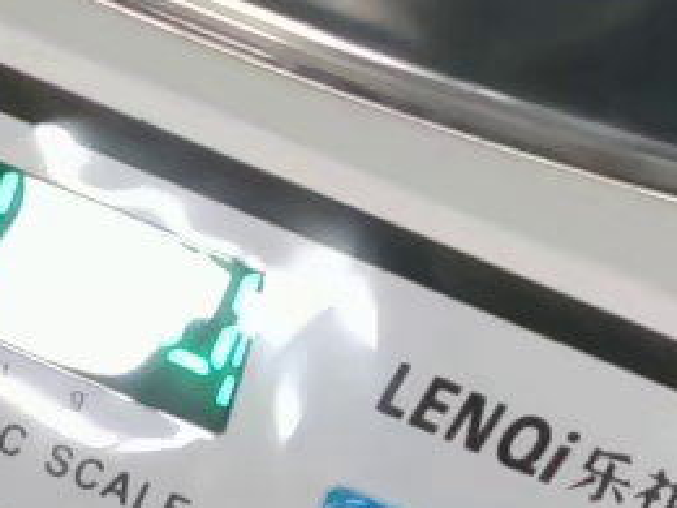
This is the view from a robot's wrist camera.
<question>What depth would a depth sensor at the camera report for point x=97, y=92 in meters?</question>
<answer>0.204 metres from the camera.</answer>
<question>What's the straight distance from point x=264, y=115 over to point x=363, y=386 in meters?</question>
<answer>About 0.037 metres.</answer>
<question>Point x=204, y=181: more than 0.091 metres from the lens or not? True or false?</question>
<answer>true</answer>
